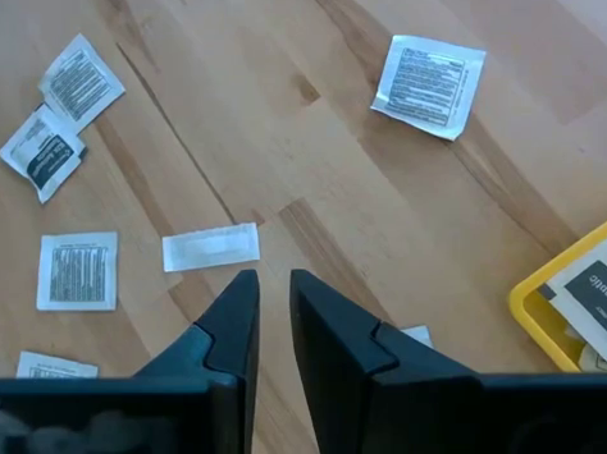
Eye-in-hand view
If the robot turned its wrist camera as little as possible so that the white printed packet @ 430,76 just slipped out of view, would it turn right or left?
Left.
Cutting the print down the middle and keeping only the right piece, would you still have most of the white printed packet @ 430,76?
Yes.
